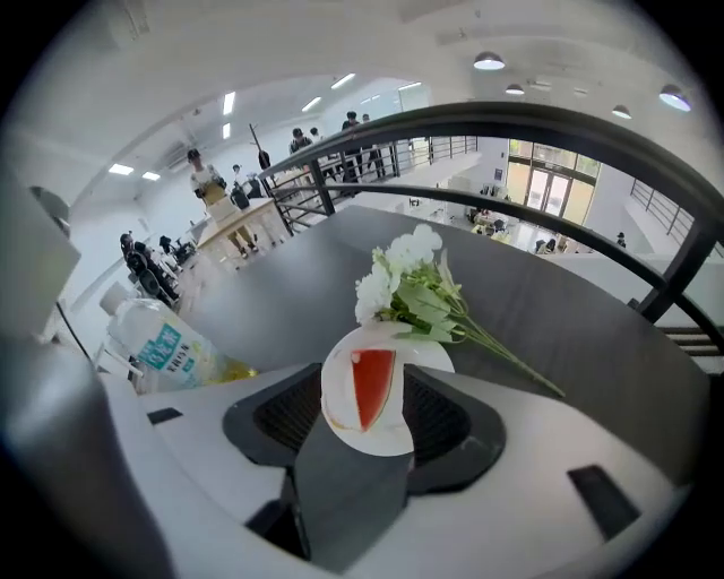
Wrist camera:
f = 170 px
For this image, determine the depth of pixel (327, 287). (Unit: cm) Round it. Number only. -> 36
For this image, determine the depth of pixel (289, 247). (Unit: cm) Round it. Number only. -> 54
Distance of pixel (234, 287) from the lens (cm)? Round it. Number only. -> 46
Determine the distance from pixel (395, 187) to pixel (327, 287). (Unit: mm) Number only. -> 507
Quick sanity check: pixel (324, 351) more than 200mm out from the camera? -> Yes
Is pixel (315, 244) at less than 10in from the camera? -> No
